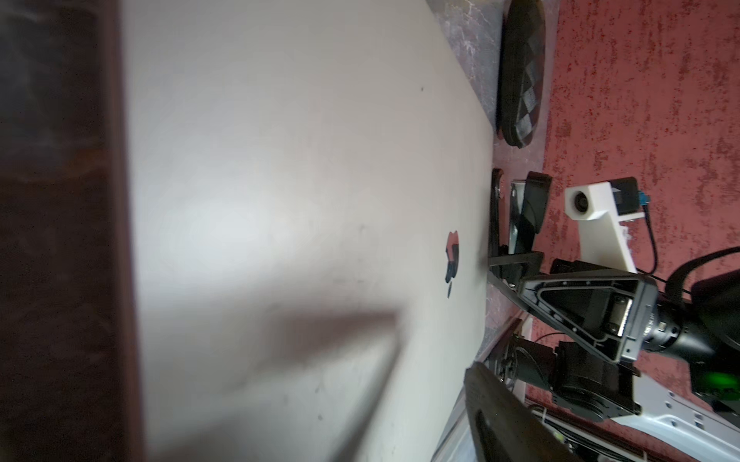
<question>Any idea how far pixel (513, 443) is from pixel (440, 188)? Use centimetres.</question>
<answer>11.5 centimetres</answer>
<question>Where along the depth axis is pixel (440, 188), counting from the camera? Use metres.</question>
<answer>0.154 metres</answer>
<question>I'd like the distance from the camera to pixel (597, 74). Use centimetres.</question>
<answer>61.5 centimetres</answer>
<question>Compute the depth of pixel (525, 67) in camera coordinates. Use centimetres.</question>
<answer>28.7 centimetres</answer>
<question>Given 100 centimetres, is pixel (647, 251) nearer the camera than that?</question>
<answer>yes</answer>
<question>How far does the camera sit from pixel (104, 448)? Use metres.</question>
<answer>0.070 metres</answer>
